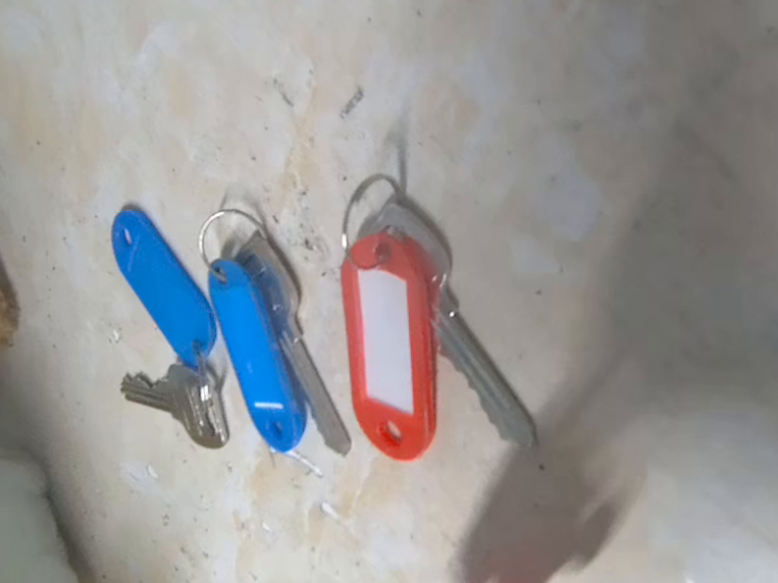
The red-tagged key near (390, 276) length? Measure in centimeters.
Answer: approx. 4.9 cm
